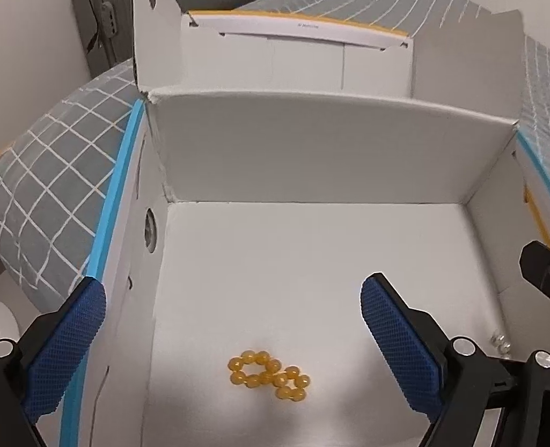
Depth difference? the spot at pixel (394, 159) vs. the spot at pixel (298, 434). -> 0.071 m
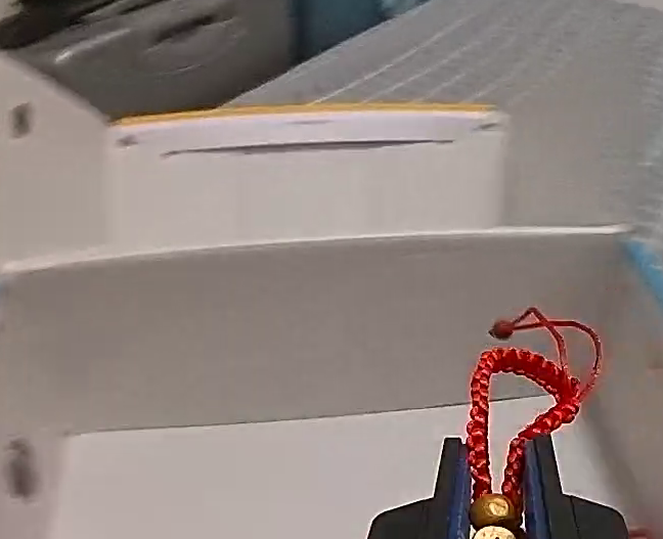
Depth difference? the spot at pixel (116, 219) vs. the spot at pixel (403, 242). -> 0.215 m
